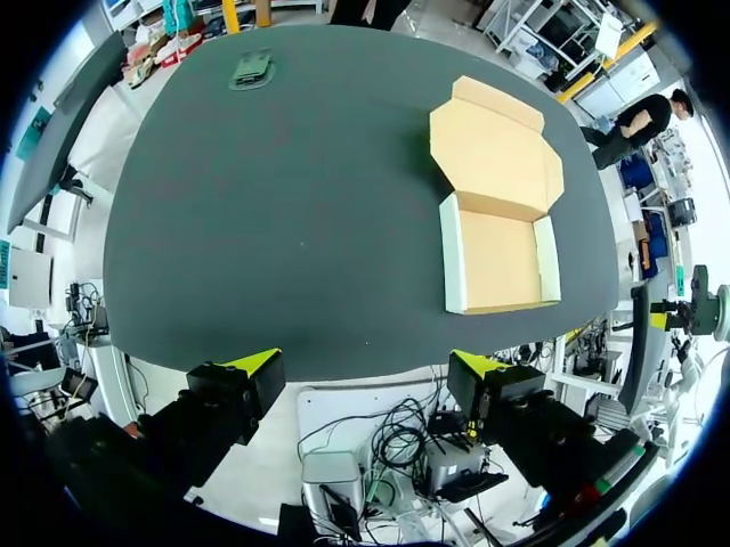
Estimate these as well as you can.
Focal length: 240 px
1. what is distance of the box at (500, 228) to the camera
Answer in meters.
0.320 meters.
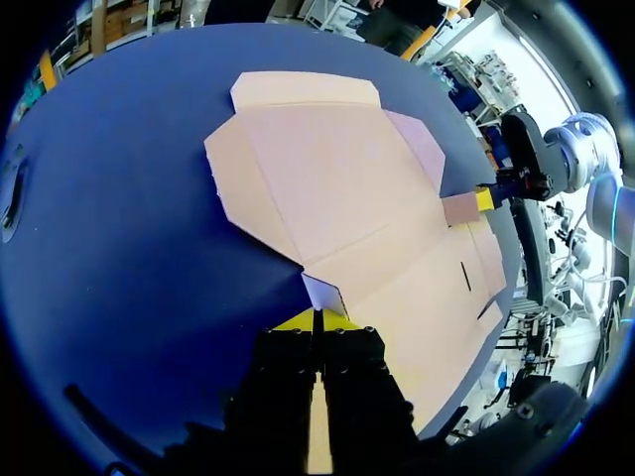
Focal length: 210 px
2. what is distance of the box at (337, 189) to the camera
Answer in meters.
0.161 meters.
